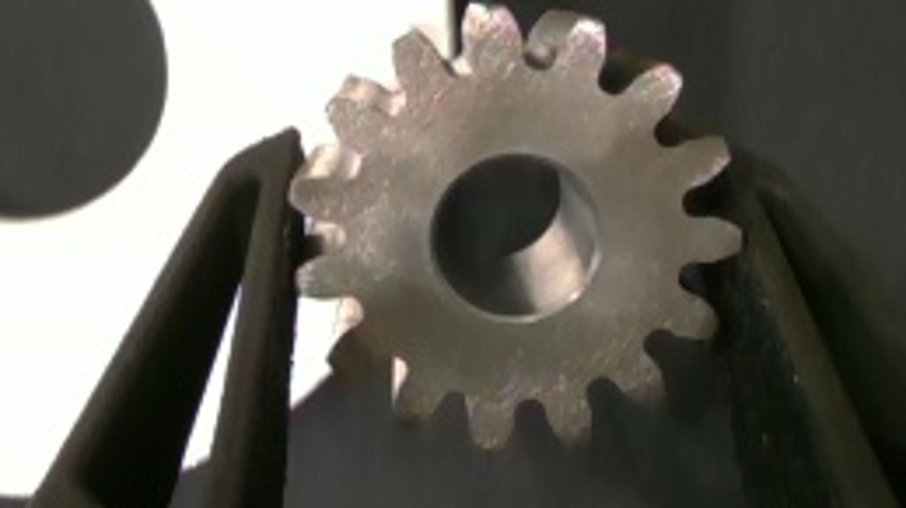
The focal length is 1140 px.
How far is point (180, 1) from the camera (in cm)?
17.3
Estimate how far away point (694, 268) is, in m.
0.12
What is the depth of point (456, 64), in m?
0.10
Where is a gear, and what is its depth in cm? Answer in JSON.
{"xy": [491, 313], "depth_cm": 10.6}
